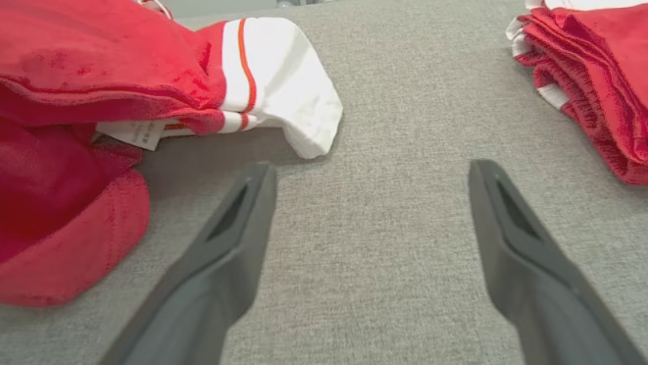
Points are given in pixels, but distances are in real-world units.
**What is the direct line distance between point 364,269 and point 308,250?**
28mm.

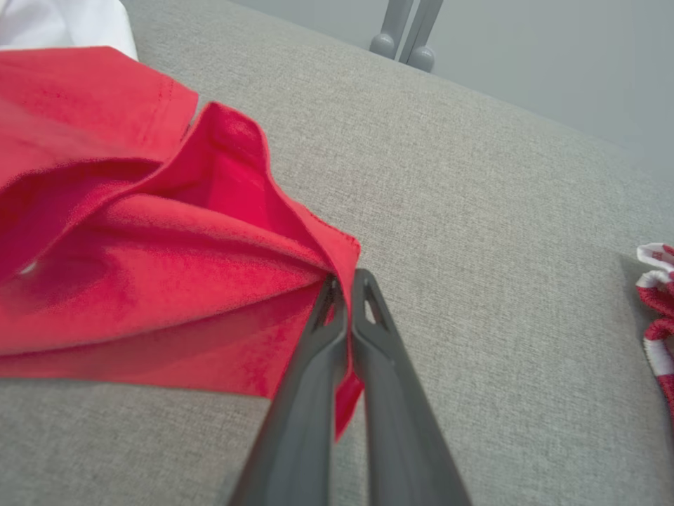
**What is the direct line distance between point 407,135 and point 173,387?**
204mm.

